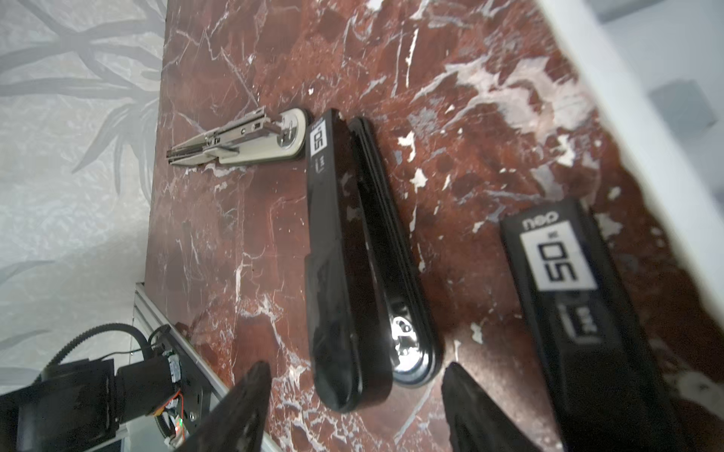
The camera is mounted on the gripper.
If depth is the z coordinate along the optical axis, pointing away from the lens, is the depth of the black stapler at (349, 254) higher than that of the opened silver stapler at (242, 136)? no
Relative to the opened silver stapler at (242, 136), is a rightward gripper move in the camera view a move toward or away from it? away from
